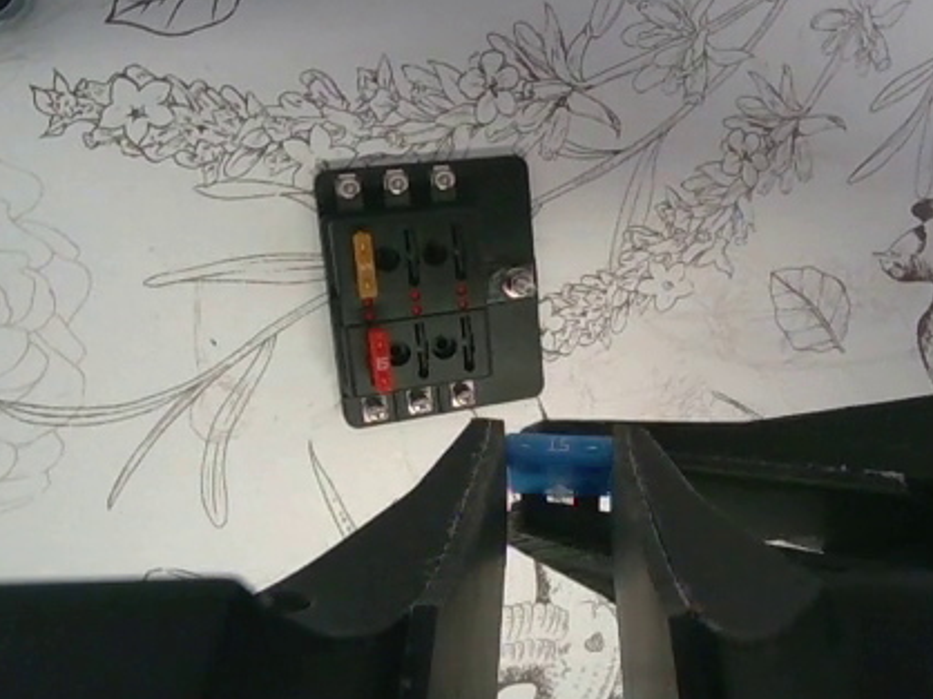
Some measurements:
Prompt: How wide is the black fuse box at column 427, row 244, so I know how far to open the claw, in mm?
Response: 71mm

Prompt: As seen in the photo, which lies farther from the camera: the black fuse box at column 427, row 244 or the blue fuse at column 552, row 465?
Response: the black fuse box

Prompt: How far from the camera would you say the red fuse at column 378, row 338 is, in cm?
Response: 26cm

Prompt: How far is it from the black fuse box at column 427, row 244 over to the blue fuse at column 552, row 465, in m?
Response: 0.14m

